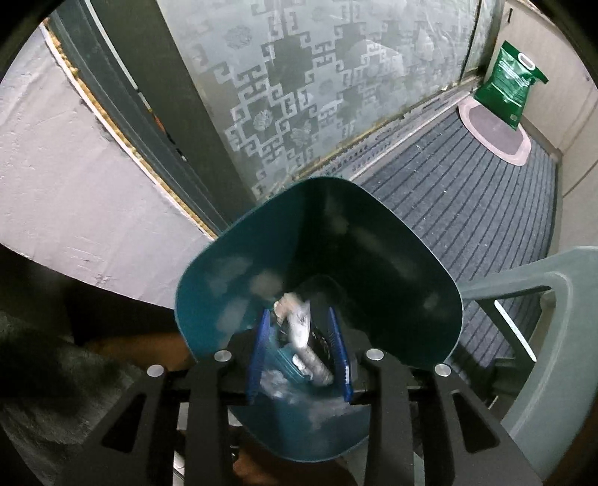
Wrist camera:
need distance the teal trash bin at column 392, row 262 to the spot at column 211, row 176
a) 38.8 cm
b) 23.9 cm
b
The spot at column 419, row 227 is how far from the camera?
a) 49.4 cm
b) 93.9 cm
a
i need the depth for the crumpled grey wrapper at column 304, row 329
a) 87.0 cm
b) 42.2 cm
b
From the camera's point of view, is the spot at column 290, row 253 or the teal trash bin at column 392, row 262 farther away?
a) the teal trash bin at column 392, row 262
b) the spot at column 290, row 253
b
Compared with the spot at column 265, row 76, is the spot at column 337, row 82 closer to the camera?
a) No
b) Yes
a
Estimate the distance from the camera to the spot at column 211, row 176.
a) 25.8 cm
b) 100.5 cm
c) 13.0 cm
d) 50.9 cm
a
